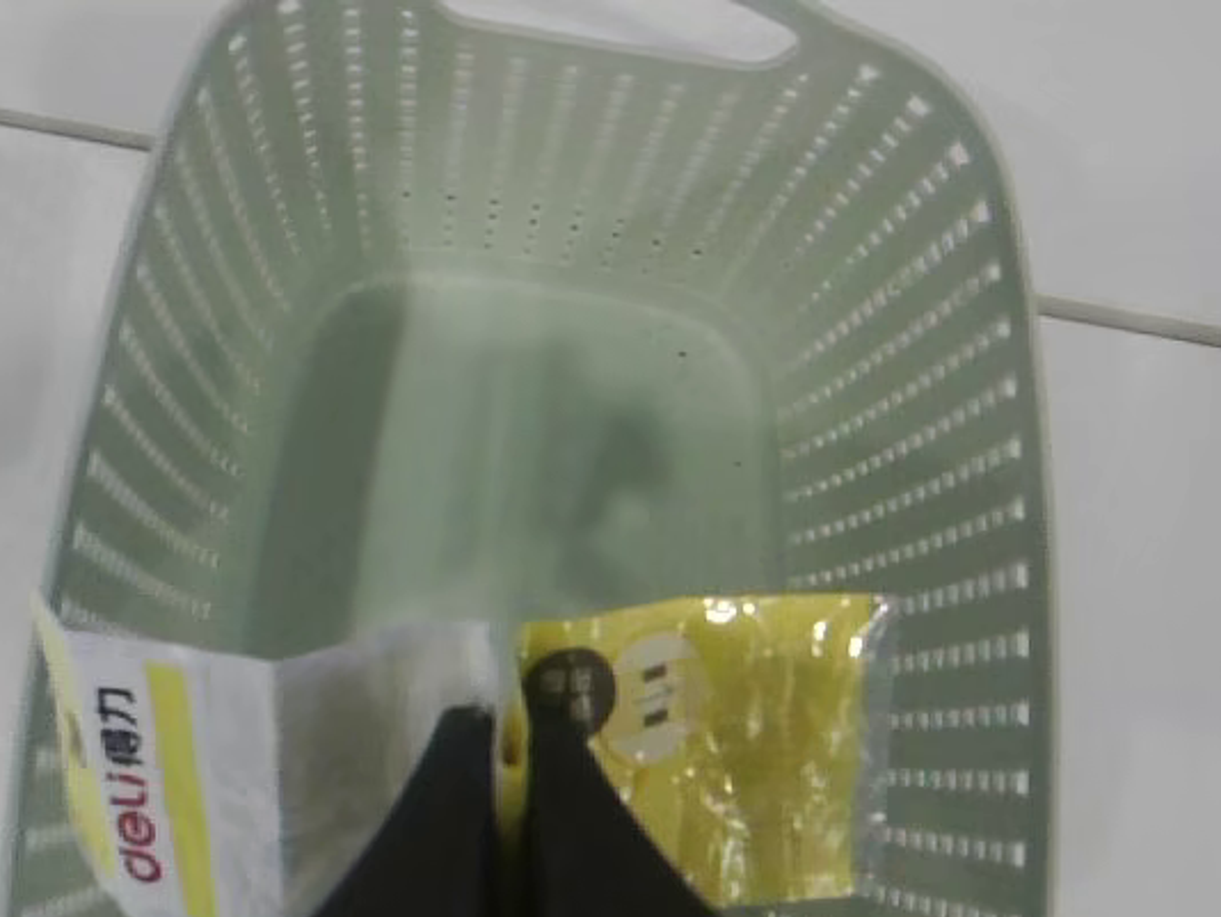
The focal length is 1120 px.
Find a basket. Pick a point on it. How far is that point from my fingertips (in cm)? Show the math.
Where the fingertips would meet: pixel (495, 740), depth ≈ 12.1 cm
Basket: pixel (506, 325), depth ≈ 27.9 cm
Ahead = object depth - fingertip depth = 27.9 - 12.1 = 15.8 cm
Right of the fingertips ≈ 0.1 cm
Down from the fingertips ≈ -7.0 cm
Distance = sqrt(ahead^2 + right^2 + down^2) = sqrt(15.8^2 + 0.1^2 + (-7.0)^2) = 17.3 cm
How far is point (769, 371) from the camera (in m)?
0.27
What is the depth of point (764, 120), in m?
0.22
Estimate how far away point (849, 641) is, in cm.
12.6
